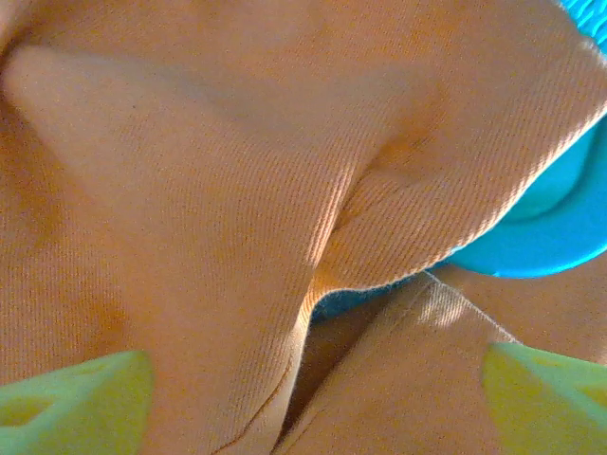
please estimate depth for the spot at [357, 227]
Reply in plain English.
The distance between the camera and the spot at [357, 227] comes out to 8.8 cm.
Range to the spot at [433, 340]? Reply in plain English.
The z-distance from the camera to the spot at [433, 340] is 15.6 cm.
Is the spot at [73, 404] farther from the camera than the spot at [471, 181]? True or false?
false
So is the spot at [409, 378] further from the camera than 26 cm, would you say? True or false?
false
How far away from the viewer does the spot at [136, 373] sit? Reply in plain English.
The distance between the camera and the spot at [136, 373] comes out to 8.8 cm.
